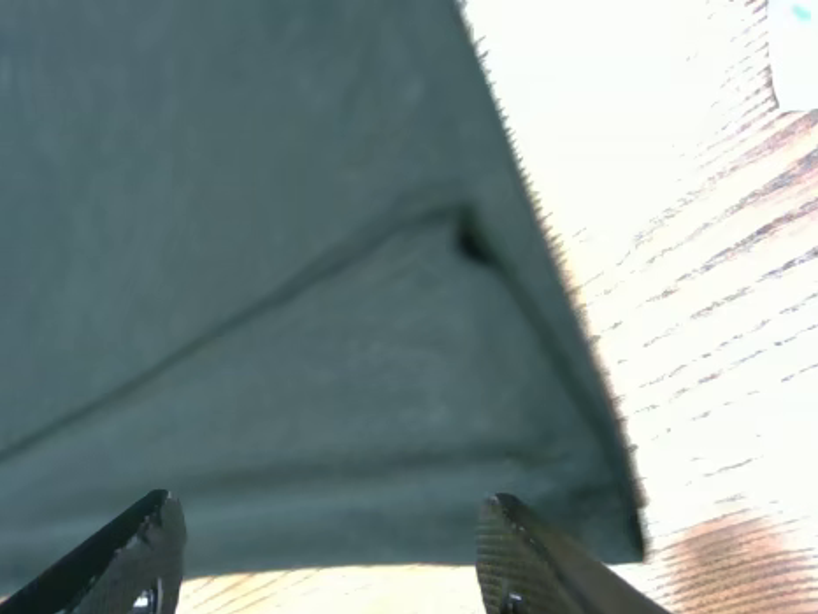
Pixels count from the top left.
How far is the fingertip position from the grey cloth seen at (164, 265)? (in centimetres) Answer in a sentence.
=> Measured from the fingertips, the grey cloth is 20 cm away.
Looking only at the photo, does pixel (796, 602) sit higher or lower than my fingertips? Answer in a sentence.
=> In the photo, pixel (796, 602) appears lower than the fingertips.
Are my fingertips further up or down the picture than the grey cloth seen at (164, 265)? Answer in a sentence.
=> In the picture, the fingertips appear further down.
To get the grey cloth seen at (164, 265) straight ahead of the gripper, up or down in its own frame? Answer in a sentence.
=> To aim directly at the grey cloth seen at (164, 265), the end effector must shift, in its own frame, down.
